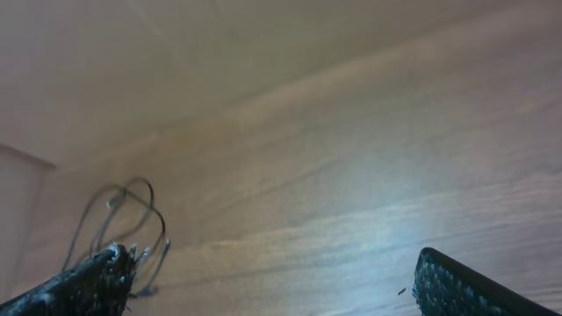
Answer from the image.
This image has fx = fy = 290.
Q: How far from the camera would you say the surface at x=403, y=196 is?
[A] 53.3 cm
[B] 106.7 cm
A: [A] 53.3 cm
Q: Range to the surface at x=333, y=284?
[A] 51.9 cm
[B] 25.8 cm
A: [A] 51.9 cm
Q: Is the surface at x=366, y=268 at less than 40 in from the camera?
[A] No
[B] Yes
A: [B] Yes
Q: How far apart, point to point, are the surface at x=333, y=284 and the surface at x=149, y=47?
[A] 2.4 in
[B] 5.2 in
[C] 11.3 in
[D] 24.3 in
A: [D] 24.3 in
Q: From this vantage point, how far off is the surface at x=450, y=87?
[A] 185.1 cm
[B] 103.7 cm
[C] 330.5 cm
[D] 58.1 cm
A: [D] 58.1 cm
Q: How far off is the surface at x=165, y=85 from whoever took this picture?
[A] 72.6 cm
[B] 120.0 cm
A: [A] 72.6 cm
